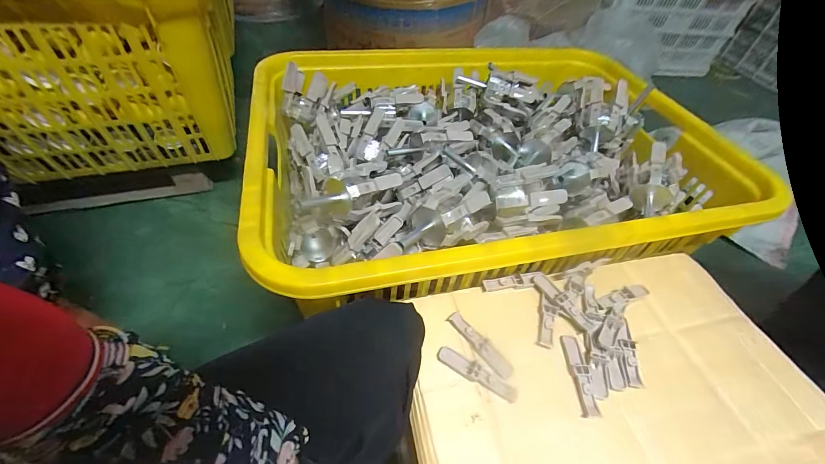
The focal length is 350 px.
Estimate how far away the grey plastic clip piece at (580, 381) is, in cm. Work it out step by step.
Endpoints: (569, 335), (593, 417)
Real size ≈ 10.5 cm
Apparent size = √((593 - 569)² + (417 - 335)²) = 85 px
Depth = focal length × real size / apparent size = 350 × 10.5 / 85 = 43.2 cm
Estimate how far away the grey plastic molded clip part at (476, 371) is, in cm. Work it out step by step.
Endpoints: (437, 351), (517, 395)
Real size ≈ 10.9 cm
Apparent size = √((517 - 437)² + (395 - 351)²) = 91 px
Depth = focal length × real size / apparent size = 350 × 10.9 / 91 = 41.9 cm
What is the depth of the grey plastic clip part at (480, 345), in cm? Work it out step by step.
Endpoints: (450, 314), (511, 375)
Real size ≈ 11.0 cm
Apparent size = √((511 - 450)² + (375 - 314)²) = 86 px
Depth = focal length × real size / apparent size = 350 × 11.0 / 86 = 44.8 cm
